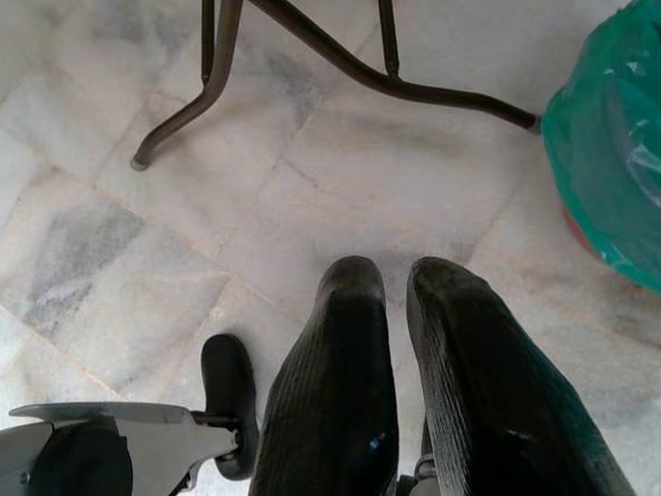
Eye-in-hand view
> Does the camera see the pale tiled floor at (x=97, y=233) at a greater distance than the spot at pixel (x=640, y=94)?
Yes
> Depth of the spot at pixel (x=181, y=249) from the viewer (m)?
In this image, the depth of the spot at pixel (x=181, y=249) is roughly 0.735 meters.
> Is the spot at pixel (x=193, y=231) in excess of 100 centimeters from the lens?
No
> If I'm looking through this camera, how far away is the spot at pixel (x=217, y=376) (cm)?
The camera sees the spot at pixel (x=217, y=376) at a depth of 63.6 centimeters.
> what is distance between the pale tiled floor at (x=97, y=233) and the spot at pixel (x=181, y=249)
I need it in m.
Between the pale tiled floor at (x=97, y=233) and the spot at pixel (x=181, y=249), the distance is 0.160 meters.
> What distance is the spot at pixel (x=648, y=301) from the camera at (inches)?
Along the camera's viewing axis, the spot at pixel (x=648, y=301) is 24.1 inches out.
